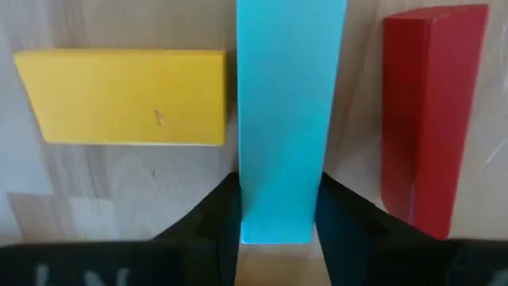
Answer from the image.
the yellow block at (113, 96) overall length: 58 millimeters.
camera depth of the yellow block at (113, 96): 75 millimeters.
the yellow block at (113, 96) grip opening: 29 millimeters.
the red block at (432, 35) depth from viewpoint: 64 millimeters.
